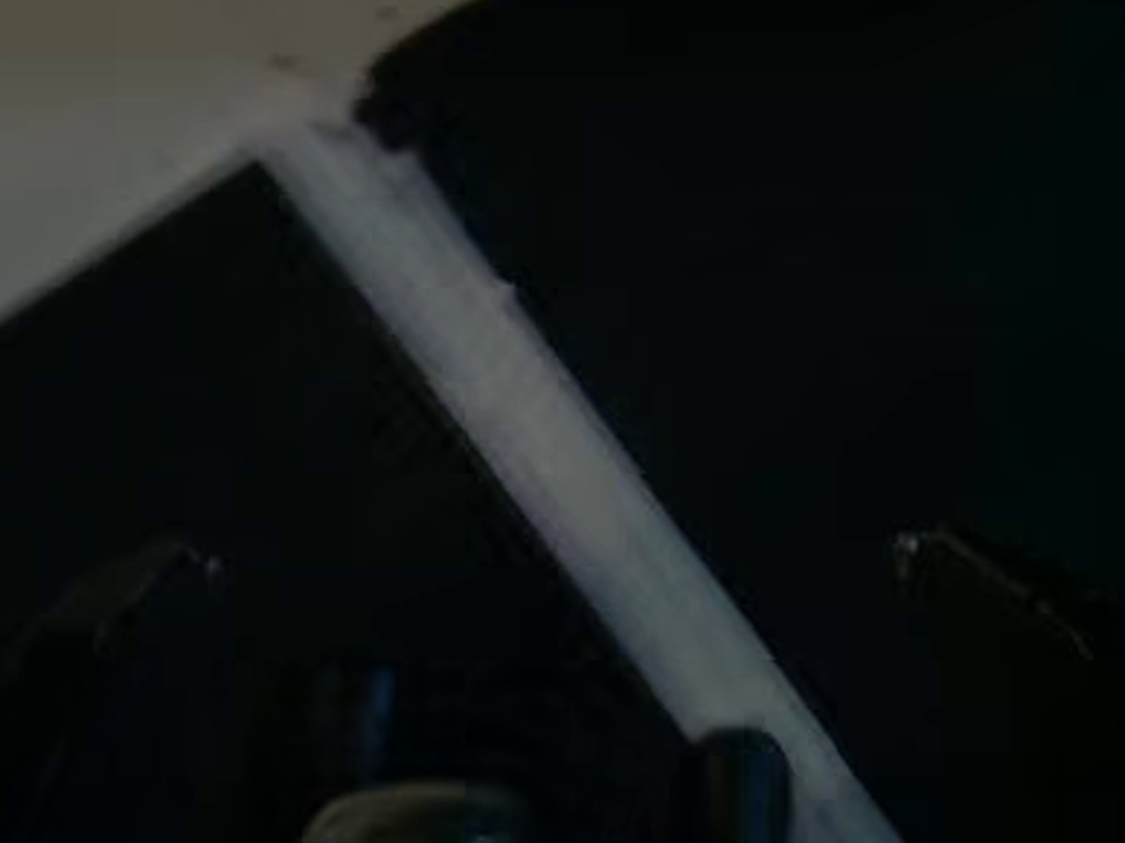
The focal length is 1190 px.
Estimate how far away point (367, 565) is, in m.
0.643
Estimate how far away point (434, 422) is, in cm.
65.4
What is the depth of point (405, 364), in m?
0.657
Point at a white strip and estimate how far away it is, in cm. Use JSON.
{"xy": [553, 457], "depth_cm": 66.9}
